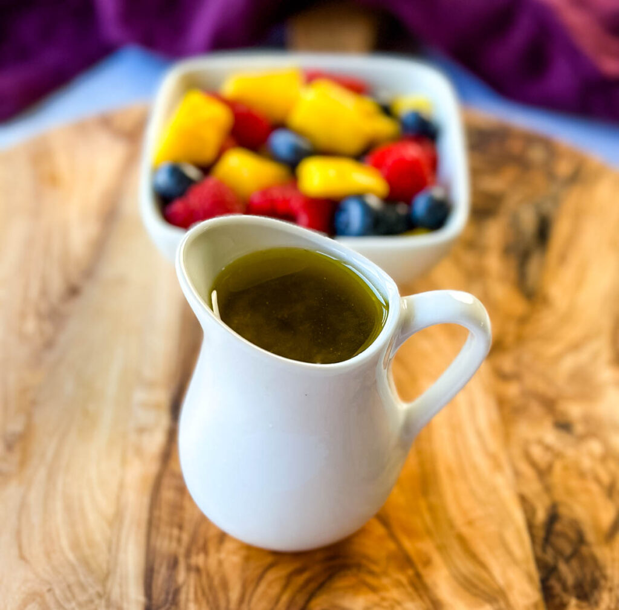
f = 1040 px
> From where the camera stands, is the yellow fruit piece at x=340, y=120 or the white ceramic pitcher at x=303, y=411 closer?
(a) the yellow fruit piece
(b) the white ceramic pitcher
b
> Let's figure out how wide the white ceramic pitcher at x=303, y=411 is.
(a) 14.8 centimetres
(b) 26.9 centimetres
(c) 4.5 centimetres
(d) 8.2 centimetres
d
> How far from the camera would you say the blueberry at x=175, y=179 is?
(a) 22.4 centimetres
(b) 37.3 centimetres
b
> Is the breadth of the blueberry at x=175, y=179 smaller than 3 centimetres?
(a) Yes
(b) No
a
> The yellow fruit piece at x=340, y=120 — how wide is it in reality?
(a) 2.5 centimetres
(b) 4.2 centimetres
a
> The yellow fruit piece at x=340, y=120 — real length?
(a) 1.9 centimetres
(b) 4.2 centimetres
(c) 0.4 centimetres
(d) 0.9 centimetres
b
> Taking depth into account, what's the distance between the white ceramic pitcher at x=303, y=411 and the yellow fruit piece at x=340, y=120?
(a) 7.9 centimetres
(b) 36.5 centimetres
(c) 3.6 centimetres
(d) 16.9 centimetres
d
